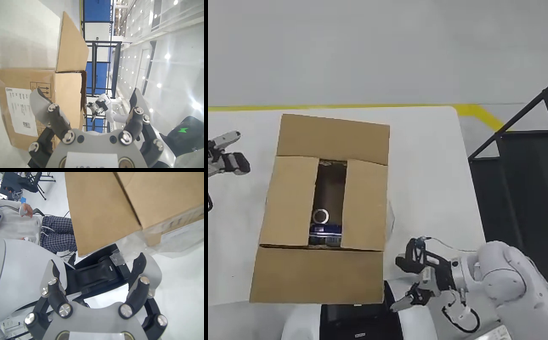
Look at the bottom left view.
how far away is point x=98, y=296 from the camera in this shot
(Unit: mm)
600 mm
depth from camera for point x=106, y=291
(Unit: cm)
57 cm
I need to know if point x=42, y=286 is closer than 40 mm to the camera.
Nope
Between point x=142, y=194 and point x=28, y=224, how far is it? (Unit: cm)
89 cm
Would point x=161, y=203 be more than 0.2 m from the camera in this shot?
Nope
